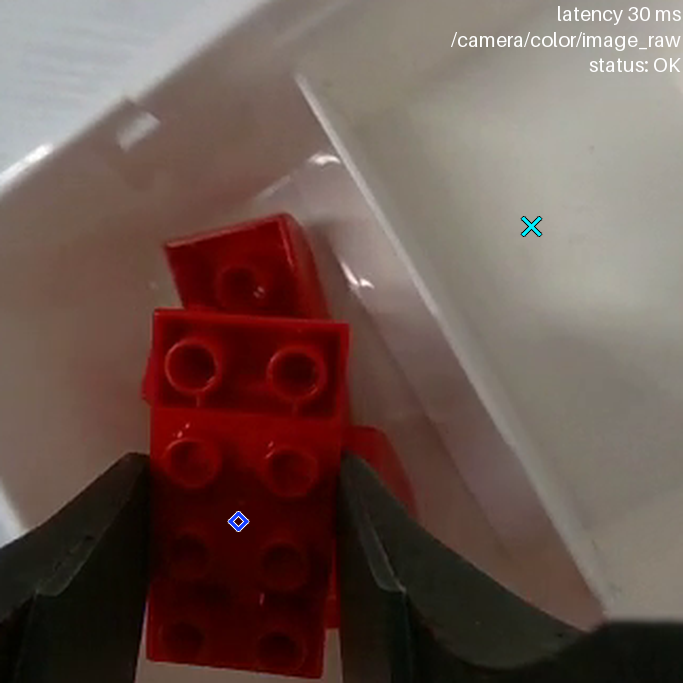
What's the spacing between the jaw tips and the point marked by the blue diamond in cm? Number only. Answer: 1.4
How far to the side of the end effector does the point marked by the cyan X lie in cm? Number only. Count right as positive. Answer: +7.0
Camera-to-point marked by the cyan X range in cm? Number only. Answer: 20.8
